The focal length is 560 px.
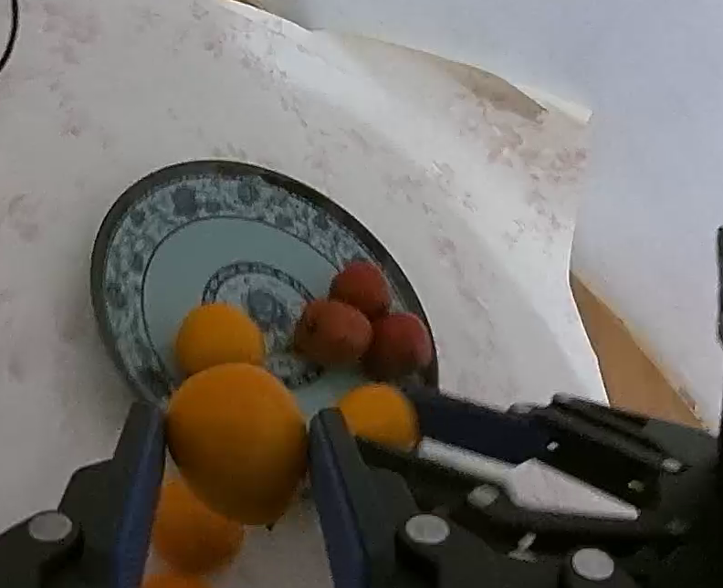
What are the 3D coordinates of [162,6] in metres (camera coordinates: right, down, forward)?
(-0.127, -0.197, 0.327)

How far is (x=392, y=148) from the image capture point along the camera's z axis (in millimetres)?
443

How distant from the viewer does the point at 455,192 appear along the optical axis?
46.1 centimetres

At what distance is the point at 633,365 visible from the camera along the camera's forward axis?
50.3 centimetres

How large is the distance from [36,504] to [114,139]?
0.20 m

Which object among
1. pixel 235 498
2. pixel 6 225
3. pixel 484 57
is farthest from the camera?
pixel 484 57

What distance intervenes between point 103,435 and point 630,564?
177mm

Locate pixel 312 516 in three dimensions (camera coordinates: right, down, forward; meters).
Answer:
(-0.017, 0.091, 0.218)

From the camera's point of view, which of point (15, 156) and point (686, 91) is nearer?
point (15, 156)

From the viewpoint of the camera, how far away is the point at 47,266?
0.674 feet

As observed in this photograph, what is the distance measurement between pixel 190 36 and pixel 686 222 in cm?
44.8

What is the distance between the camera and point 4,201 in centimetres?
20.8

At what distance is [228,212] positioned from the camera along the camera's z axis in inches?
11.03

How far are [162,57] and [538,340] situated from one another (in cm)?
33.1

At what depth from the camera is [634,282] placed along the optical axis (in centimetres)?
50.7

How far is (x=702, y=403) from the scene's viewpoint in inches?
21.52

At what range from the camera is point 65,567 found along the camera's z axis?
0.217 ft

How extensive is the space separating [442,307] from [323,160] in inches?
4.97

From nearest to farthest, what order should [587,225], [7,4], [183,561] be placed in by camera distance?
[183,561] < [7,4] < [587,225]

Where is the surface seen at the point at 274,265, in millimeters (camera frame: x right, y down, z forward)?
(-44, -15, 280)

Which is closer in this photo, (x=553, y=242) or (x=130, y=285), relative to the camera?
(x=130, y=285)

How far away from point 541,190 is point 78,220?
398 millimetres

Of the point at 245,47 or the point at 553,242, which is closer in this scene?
the point at 245,47
